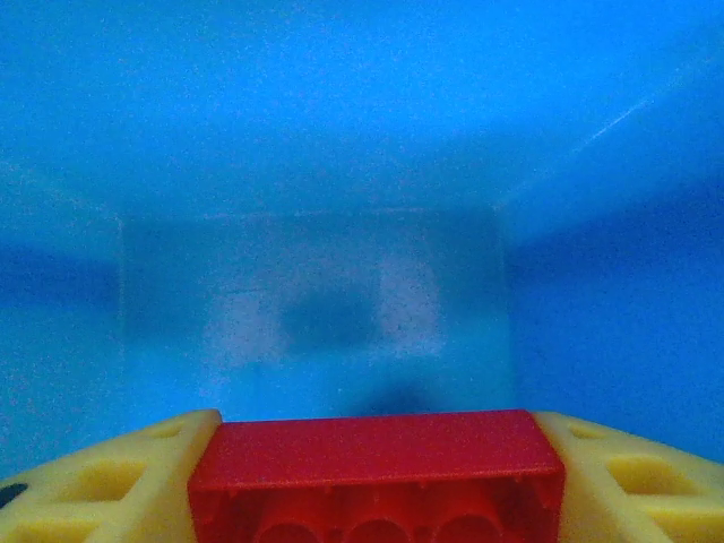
The depth at the spot at (380,171) is 11.4 cm.
For the spot at (420,67) versus the spot at (197,152), closer to the camera is the spot at (420,67).
Between the spot at (76,257) and the red studded plastic brick at pixel (372,453), the distance is 9.9 cm.
The depth of the spot at (544,376) is 12.6 cm.
Relative to the camera, the red studded plastic brick at pixel (372,453) sits at a depth of 7.2 cm.
The depth of the spot at (313,205) is 13.8 cm.
